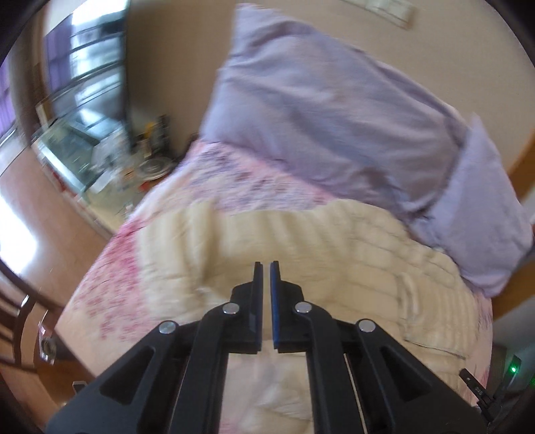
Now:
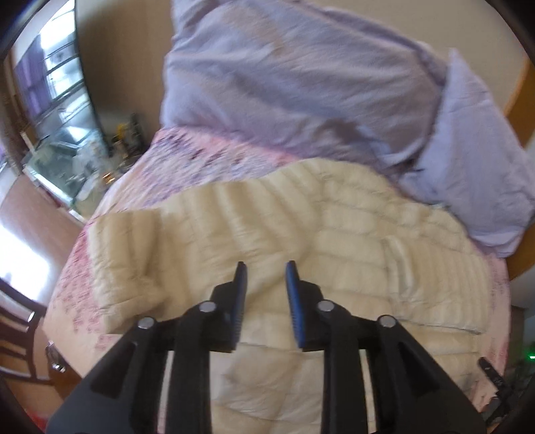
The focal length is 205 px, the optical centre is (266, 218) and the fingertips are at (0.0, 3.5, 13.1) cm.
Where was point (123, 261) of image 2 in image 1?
[181, 274]
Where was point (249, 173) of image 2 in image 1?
[294, 204]
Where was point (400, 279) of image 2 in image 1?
[408, 308]
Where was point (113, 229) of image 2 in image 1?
[169, 240]
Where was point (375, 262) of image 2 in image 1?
[390, 292]
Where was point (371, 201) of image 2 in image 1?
[391, 242]
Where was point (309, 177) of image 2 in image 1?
[346, 217]
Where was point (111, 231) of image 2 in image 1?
[166, 241]
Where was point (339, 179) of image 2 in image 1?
[368, 221]
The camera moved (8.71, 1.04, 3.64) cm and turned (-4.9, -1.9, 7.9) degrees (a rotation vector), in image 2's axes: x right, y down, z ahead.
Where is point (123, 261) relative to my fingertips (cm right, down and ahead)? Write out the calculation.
Same point in image 1: (181, 274)
Lens distortion: too large to triangulate
Estimated depth ≈ 20.5 cm
Right of the camera ≈ -17.7 cm
Down from the camera ≈ 5.4 cm
From the fingertips = (right, down, depth) − fingertips = (-17.7, 5.4, 20.5) − (0.0, 3.5, 13.1) = (-17.7, 1.9, 7.4) cm
Between the fingers? no
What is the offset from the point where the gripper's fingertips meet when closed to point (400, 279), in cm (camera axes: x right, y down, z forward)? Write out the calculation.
Same point in image 1: (408, 308)
Lens distortion: too large to triangulate
Estimated depth ≈ 24.6 cm
Right of the camera ≈ 19.6 cm
Down from the camera ≈ 9.0 cm
From the fingertips = (right, down, depth) − fingertips = (19.6, 9.0, 24.6) − (0.0, 3.5, 13.1) = (19.6, 5.5, 11.5) cm
Between the fingers? no
